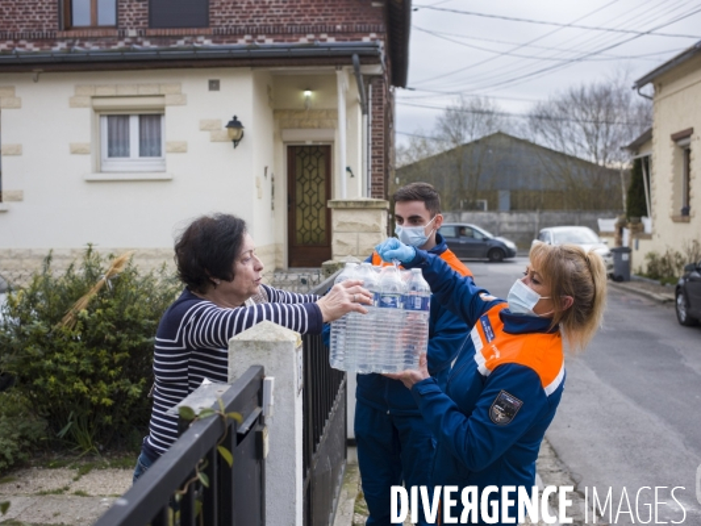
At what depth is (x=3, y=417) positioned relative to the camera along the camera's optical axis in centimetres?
589

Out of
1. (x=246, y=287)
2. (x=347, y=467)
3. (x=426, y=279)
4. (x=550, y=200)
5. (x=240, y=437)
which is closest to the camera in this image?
(x=240, y=437)

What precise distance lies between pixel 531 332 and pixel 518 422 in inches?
14.3

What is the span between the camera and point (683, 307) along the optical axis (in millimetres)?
14313

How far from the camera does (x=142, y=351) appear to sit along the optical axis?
18.9 ft

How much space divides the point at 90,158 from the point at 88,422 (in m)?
8.79

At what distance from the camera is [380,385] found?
3671 millimetres

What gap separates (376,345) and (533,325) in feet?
2.04

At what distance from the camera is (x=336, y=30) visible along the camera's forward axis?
15.9 m

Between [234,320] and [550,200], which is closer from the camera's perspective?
[234,320]

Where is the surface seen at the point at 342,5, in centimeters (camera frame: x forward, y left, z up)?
(1588, 17, 551)

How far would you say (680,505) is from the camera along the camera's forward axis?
5.35 meters

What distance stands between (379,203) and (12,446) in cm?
514

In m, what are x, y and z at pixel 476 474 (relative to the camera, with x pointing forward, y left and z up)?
(2.74, -0.47, -0.78)

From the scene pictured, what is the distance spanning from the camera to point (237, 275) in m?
2.75

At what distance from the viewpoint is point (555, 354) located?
2.64 m

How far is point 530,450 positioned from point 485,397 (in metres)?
0.32

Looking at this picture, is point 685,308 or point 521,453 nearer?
point 521,453

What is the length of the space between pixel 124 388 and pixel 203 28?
11990 mm

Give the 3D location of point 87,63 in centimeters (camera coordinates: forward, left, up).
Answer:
(1336, 476, 361)

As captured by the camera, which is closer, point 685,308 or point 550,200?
point 685,308

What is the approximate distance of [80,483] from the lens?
203 inches

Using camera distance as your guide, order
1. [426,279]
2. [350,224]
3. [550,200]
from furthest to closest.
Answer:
[550,200] > [350,224] > [426,279]
